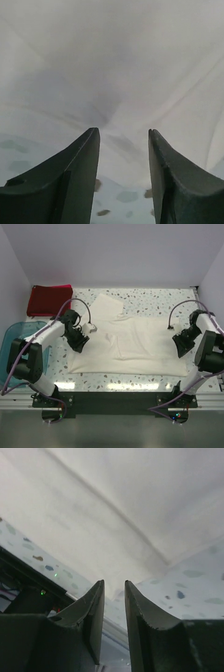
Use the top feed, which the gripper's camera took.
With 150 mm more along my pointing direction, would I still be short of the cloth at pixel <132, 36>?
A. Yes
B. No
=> B
